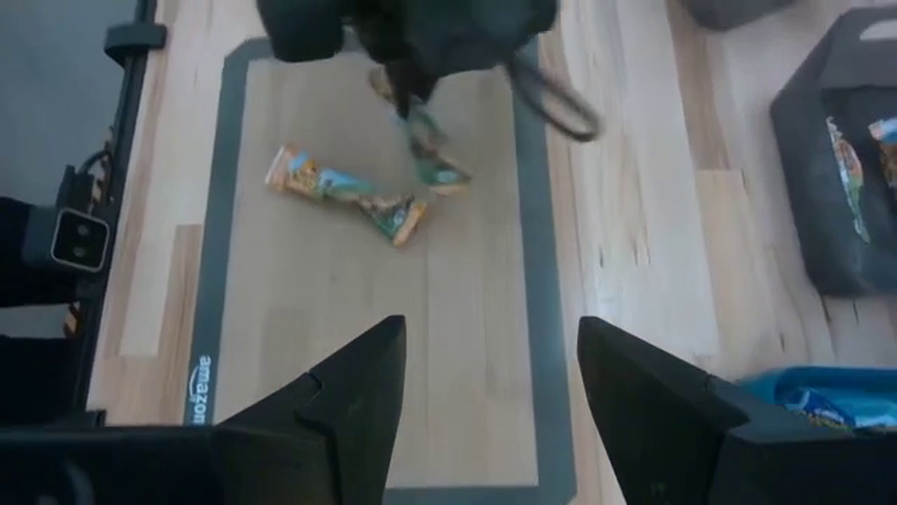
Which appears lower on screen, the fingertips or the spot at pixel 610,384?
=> the spot at pixel 610,384
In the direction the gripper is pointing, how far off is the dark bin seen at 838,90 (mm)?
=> 308 mm
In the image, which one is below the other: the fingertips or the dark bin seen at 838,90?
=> the fingertips
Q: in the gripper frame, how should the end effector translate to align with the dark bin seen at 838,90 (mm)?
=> 314 mm right / 53 mm up
